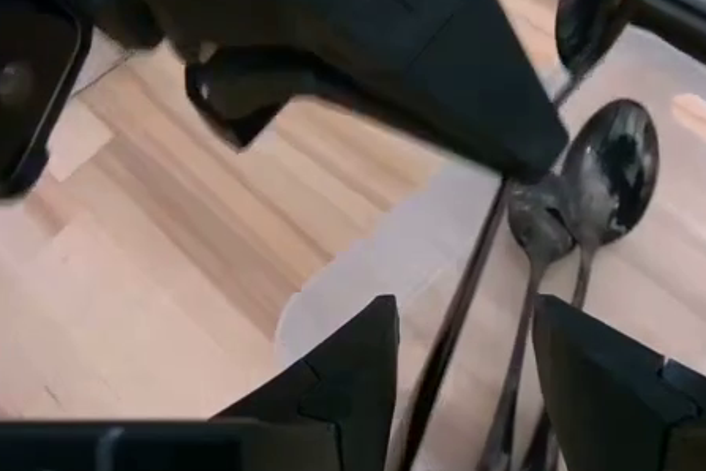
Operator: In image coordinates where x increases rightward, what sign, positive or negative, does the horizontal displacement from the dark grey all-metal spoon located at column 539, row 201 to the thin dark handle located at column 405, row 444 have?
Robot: negative
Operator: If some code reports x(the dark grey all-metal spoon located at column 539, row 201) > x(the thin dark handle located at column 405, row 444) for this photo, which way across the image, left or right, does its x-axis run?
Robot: right
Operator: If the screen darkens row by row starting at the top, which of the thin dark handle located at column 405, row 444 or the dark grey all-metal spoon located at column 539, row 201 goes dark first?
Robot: the dark grey all-metal spoon
